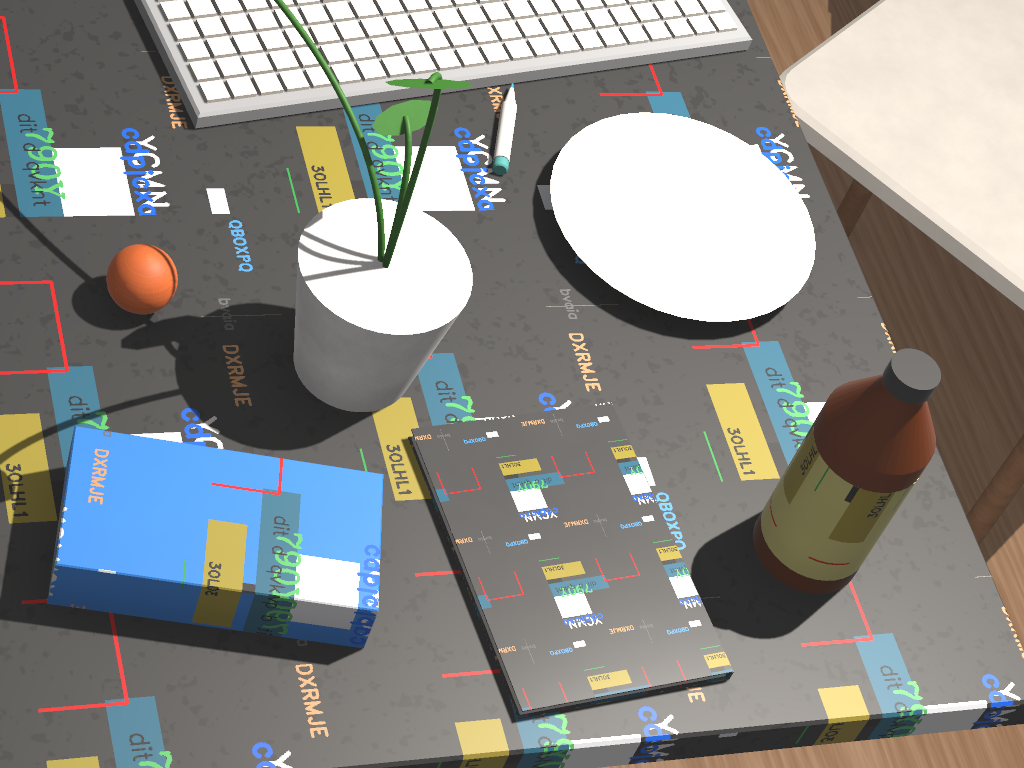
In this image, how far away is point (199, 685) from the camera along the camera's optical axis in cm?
133.4

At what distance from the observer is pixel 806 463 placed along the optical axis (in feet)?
4.684

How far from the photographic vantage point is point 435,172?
1.625 meters

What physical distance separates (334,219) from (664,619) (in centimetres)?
30.7

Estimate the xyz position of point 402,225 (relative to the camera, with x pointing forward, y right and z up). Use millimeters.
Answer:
(1455, -66, 95)

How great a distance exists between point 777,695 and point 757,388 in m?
0.234

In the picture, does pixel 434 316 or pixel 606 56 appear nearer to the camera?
pixel 434 316

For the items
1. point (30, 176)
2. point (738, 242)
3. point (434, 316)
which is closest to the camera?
point (434, 316)

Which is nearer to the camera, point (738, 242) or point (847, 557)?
point (847, 557)

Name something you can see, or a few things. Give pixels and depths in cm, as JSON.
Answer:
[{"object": "ball", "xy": [142, 279], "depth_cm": 145.2}, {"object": "pen", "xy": [505, 134], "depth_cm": 164.9}]

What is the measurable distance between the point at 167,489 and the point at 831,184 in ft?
5.768

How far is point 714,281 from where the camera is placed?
1.624 metres

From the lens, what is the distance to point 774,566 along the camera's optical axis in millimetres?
1482

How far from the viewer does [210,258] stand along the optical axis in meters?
1.527

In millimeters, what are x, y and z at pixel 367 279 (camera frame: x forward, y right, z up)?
(1421, -84, 61)

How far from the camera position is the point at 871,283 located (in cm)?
289.9

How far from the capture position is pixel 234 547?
1.347 m

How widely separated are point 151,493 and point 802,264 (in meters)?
0.507
